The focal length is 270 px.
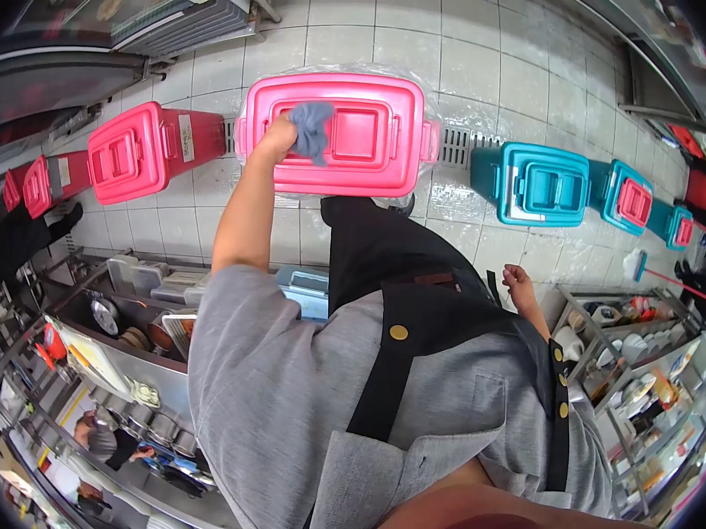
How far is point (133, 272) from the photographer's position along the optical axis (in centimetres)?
115.4

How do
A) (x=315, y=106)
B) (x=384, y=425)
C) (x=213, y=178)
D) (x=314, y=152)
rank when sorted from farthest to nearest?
(x=213, y=178), (x=314, y=152), (x=315, y=106), (x=384, y=425)

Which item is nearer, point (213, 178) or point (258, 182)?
point (258, 182)

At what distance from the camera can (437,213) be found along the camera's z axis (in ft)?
4.06

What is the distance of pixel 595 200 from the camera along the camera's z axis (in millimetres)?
771

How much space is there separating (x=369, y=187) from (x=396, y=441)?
1.953ft

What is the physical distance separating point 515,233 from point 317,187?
1088 mm

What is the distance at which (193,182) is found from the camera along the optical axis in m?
1.20

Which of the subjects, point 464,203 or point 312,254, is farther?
point 312,254

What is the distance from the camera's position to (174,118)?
667mm

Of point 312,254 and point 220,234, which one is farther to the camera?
point 312,254

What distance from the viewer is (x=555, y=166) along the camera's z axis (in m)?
0.66

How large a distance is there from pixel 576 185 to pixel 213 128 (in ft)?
5.07

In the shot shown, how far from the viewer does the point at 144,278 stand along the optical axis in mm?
1141

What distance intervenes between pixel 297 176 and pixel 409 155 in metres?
0.28

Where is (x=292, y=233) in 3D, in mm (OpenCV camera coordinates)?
(-300, -153, 1332)

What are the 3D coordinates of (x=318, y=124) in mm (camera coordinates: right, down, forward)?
(-65, -266, 463)

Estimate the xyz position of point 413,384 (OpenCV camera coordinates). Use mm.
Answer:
(49, 95, 198)

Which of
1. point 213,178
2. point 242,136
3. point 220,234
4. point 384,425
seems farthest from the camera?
point 213,178

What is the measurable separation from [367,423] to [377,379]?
0.118ft

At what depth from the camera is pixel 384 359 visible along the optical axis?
0.20 meters

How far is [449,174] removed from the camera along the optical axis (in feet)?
3.79

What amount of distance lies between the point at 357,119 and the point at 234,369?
62.3cm
